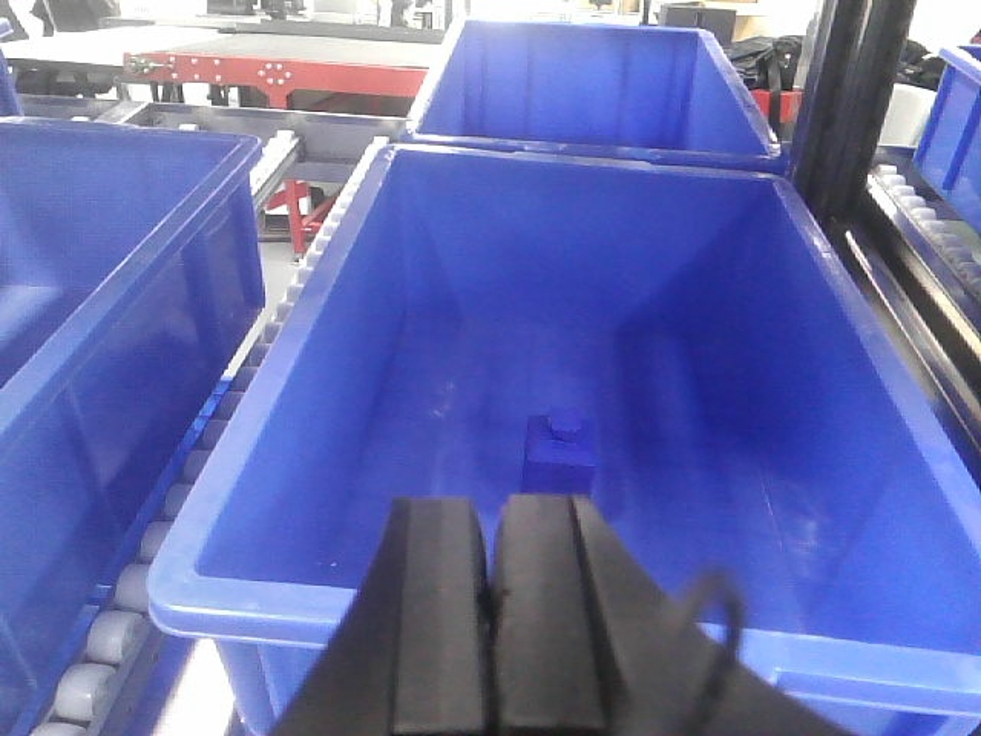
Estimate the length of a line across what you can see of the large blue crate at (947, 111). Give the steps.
Physical size ≈ 19.2 cm
Edges: (947, 49), (947, 200)
Size in the image = 200 − 49 = 151 px
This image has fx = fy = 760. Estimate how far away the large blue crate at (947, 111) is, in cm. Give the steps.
Distance = focal length × physical size / size in the image = 760 × 19.2 / 151 = 96.6 cm
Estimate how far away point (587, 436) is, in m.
0.503
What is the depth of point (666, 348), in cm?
71.3
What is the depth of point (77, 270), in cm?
74.7
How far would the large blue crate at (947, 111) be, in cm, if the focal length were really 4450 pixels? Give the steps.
Distance = focal length × physical size / size in the image = 4450 × 19.2 / 151 = 565.8 cm
